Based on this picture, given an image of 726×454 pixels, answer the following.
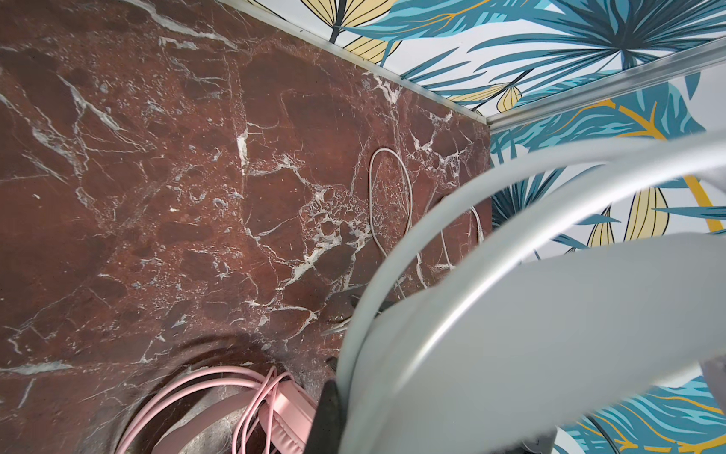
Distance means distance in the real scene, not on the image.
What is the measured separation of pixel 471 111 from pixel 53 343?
0.826 meters

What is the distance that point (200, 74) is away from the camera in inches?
12.54

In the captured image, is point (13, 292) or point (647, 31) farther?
point (647, 31)

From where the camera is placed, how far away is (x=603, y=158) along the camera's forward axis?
8.4cm

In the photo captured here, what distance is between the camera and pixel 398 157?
1.760 ft

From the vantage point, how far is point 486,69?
58.2 cm

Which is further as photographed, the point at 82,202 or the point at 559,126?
the point at 559,126

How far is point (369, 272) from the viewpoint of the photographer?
480 mm

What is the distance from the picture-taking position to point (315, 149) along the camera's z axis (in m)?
0.418

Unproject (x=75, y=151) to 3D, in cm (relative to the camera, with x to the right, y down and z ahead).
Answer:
(-26.2, -6.4, 24.7)

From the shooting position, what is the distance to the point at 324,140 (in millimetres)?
429

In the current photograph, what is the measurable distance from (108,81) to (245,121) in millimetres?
132

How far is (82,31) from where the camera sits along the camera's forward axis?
25.3 centimetres

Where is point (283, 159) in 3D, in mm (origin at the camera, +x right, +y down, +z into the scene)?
(-108, -85, 384)

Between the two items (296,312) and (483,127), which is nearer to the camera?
(296,312)

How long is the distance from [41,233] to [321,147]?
1.024 feet

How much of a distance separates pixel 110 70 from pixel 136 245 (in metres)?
0.161
